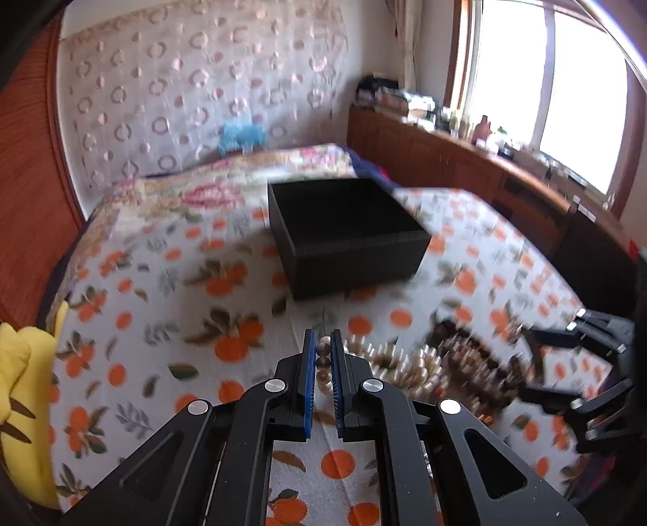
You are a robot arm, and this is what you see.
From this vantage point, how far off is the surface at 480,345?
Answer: 18.1 centimetres
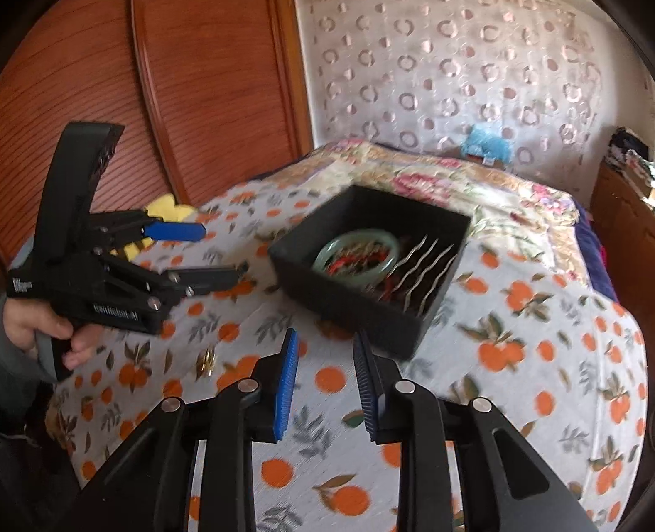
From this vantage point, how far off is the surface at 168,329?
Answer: 21.4 centimetres
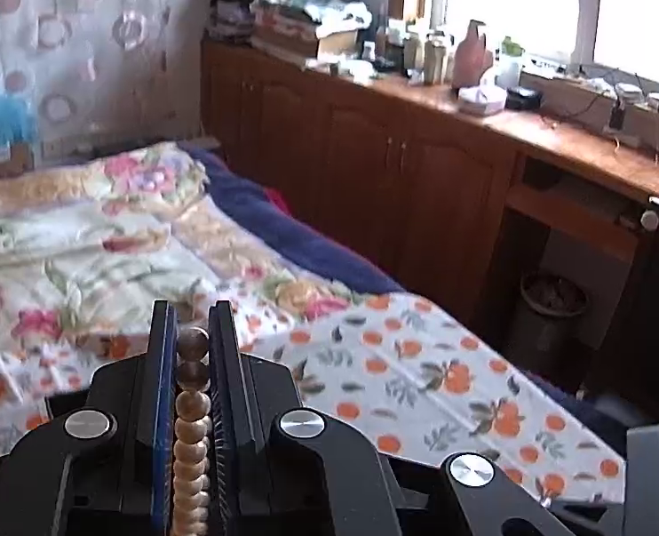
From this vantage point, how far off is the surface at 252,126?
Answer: 210.9 centimetres
